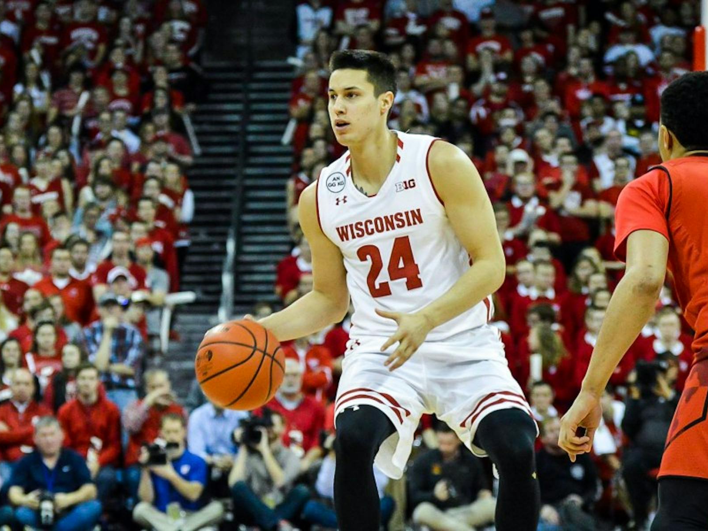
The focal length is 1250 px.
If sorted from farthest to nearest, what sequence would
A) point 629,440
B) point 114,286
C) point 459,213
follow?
point 114,286 → point 629,440 → point 459,213

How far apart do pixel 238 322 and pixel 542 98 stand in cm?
978

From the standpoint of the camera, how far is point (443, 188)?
5.38 meters

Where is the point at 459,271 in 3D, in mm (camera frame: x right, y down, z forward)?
(463, 28, 5496)

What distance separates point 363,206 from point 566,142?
8.38 m

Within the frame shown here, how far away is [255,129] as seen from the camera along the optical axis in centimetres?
1672

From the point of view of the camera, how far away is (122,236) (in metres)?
12.6

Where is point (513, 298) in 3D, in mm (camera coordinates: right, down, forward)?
(1491, 303, 11626)

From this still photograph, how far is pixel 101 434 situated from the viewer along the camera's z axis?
1094 cm

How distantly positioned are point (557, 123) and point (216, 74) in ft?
18.5

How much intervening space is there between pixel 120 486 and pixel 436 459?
2760mm

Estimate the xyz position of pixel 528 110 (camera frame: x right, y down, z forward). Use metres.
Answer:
(2.08, -1.85, 14.90)

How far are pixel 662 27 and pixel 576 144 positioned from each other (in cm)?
296

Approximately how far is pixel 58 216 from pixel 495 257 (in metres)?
8.98

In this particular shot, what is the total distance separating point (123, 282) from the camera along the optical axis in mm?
12163

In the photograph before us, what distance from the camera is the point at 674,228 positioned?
4325mm

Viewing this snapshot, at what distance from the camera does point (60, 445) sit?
1055 cm

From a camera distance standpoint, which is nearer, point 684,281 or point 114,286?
point 684,281

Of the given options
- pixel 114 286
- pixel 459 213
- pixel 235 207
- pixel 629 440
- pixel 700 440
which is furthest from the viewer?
pixel 235 207

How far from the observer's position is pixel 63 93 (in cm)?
1626

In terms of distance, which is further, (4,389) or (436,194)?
(4,389)

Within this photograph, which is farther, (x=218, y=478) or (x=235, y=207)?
(x=235, y=207)

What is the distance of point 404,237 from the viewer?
5.41 meters
